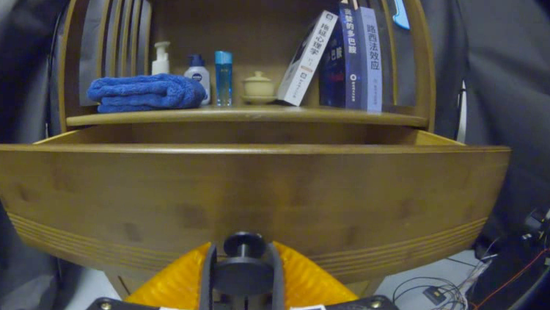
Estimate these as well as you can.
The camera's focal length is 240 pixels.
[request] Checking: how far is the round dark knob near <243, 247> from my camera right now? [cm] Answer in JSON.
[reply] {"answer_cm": 13.6}
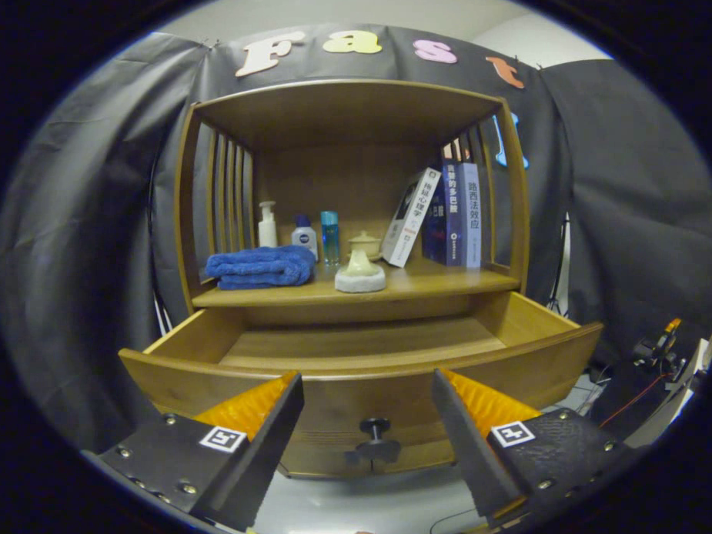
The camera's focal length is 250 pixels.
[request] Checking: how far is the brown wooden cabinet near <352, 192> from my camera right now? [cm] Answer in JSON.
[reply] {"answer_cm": 65.6}
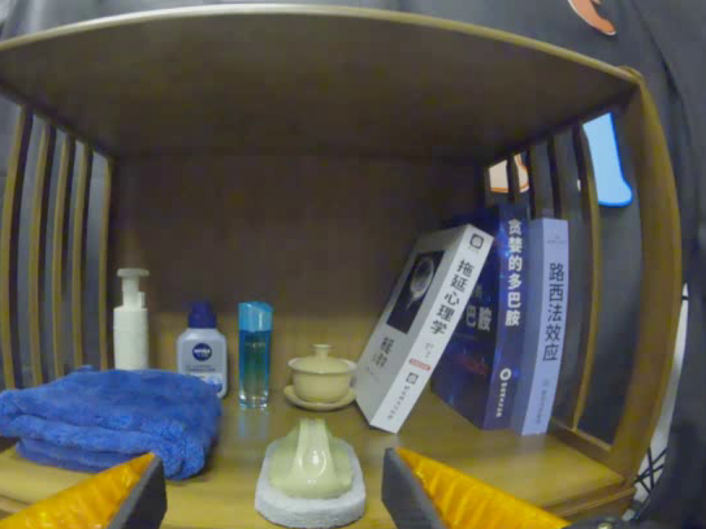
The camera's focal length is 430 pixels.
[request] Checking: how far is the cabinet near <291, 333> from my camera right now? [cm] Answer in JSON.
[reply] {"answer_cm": 56.2}
